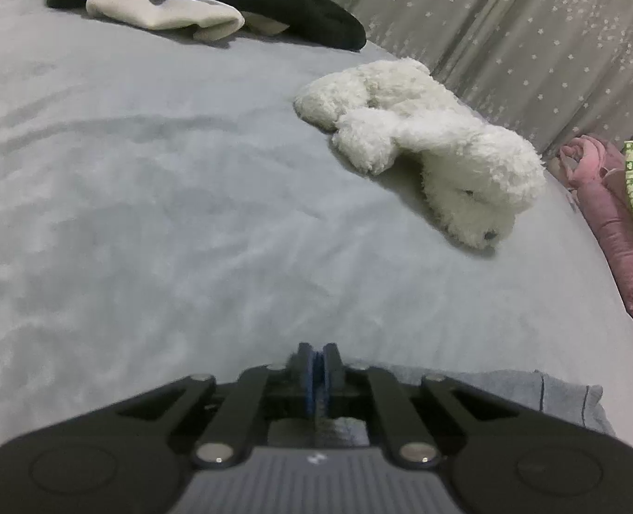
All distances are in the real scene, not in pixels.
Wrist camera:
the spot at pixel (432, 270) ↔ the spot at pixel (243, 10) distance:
50.8 cm.
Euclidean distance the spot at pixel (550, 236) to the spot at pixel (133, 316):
60.7 cm.
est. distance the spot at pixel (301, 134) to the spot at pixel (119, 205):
19.2 cm.
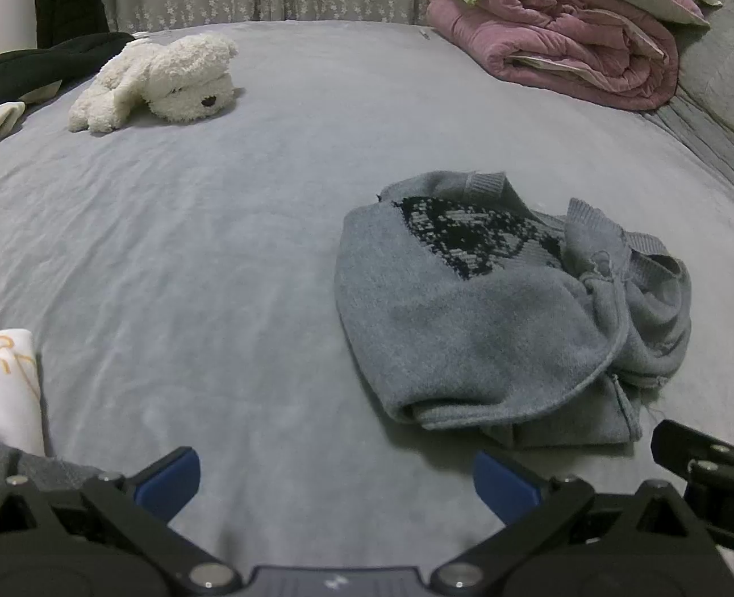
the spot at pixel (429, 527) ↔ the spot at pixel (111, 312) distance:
24.1 cm.
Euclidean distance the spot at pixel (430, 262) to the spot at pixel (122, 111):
51.7 cm.
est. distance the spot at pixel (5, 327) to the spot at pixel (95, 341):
9.5 cm.
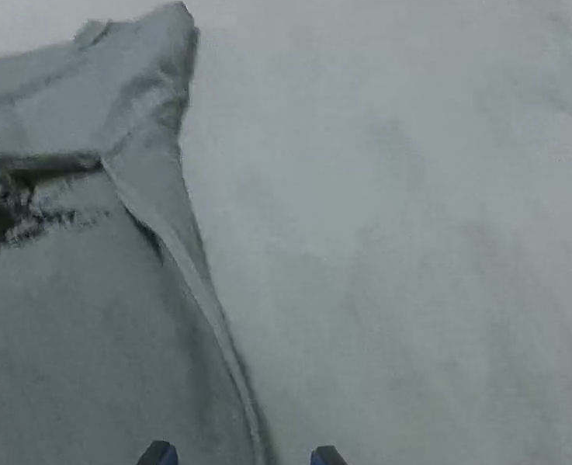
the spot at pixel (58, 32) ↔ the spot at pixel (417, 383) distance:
48.0 cm.
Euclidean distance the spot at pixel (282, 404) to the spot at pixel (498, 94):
24.8 cm.
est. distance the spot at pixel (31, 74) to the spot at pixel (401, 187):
32.0 cm.
